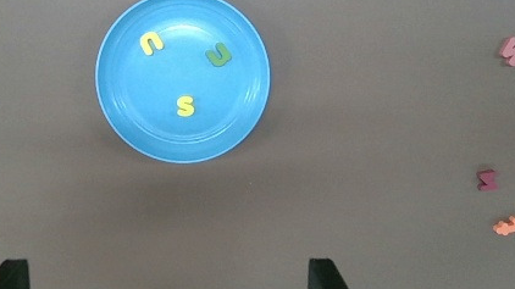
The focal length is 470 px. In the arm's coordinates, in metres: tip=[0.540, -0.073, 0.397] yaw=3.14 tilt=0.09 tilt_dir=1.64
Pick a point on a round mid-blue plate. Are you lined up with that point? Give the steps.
Round mid-blue plate: at (181, 64)
Where the gripper would land: (189, 83)
Offset right in the image ≈ -0.009 m
Offset up in the image ≈ 0.023 m
Image right, in the arm's axes = (cos(yaw), sin(yaw)) = (cos(3.14), sin(3.14)) = (-1.000, 0.002)
Image up, in the arm's axes = (-sin(yaw), cos(yaw)) = (-0.002, -1.000)
Move = offset right * image right + offset up * image up = -0.009 * (-1.000, 0.002) + 0.023 * (-0.002, -1.000) = (0.009, -0.023) m
Goal = tip + move = (0.540, -0.073) + (0.009, -0.023) = (0.549, -0.096) m
Length of the move = sqrt(0.009^2 + (-0.023)^2) = 0.025 m
Lined up (within 0.02 m)? 0.025 >= 0.02, so no
